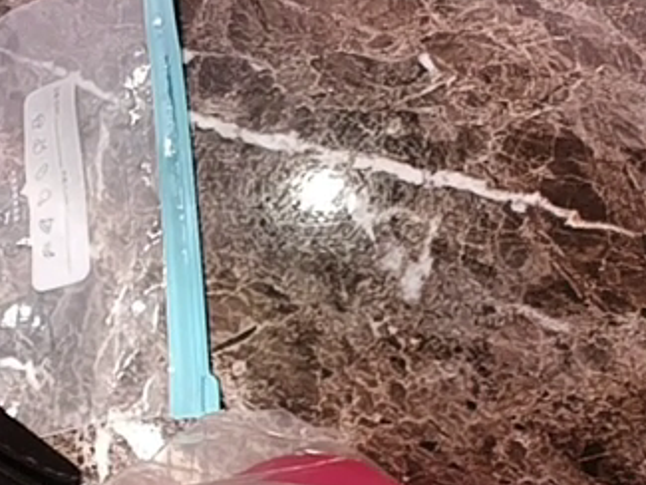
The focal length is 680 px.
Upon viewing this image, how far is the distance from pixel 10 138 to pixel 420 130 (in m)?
0.17

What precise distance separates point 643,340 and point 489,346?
0.152 ft

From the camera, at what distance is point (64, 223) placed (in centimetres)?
25.1

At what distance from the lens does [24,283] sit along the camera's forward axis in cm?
25.0

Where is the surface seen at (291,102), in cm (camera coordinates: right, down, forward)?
(-1.1, -4.9, 23.6)

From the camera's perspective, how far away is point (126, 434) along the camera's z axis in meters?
0.22

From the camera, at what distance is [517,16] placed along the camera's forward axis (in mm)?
220

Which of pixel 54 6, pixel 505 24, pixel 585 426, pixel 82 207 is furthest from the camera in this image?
pixel 54 6

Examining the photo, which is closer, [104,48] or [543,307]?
[543,307]

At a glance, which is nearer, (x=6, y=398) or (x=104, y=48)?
(x=6, y=398)

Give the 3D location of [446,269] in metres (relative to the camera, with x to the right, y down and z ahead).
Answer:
(0.038, 0.008, 0.206)

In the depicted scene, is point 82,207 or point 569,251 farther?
point 82,207

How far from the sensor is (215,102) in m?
0.24

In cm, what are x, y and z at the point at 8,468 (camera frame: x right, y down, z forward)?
(-4.2, 3.0, 8.0)

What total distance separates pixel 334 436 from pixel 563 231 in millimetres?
94

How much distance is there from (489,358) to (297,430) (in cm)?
6.3

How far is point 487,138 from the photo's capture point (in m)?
0.21

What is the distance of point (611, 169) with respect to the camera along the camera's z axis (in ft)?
0.65

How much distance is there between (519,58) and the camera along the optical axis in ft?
0.71

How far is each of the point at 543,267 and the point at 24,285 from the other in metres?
0.19

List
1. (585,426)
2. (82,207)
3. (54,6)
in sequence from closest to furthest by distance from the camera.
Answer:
(585,426)
(82,207)
(54,6)

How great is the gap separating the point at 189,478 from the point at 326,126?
4.96 inches

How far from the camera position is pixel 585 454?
0.594 ft
